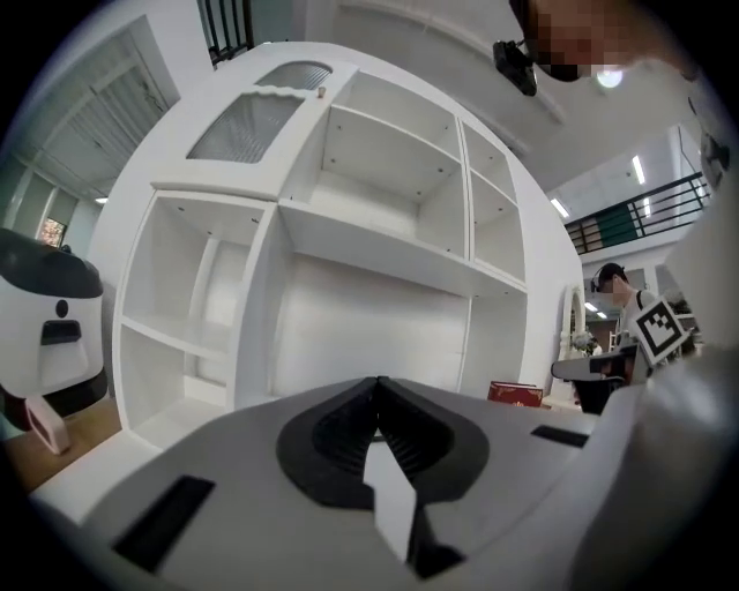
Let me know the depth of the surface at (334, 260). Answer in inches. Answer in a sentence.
In this image, the depth of the surface at (334, 260) is roughly 19.6 inches.
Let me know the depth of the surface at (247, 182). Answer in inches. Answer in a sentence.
In this image, the depth of the surface at (247, 182) is roughly 8.5 inches.
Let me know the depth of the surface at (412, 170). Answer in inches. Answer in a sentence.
In this image, the depth of the surface at (412, 170) is roughly 18.5 inches.
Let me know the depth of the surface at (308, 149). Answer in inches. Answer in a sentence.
In this image, the depth of the surface at (308, 149) is roughly 11.5 inches.
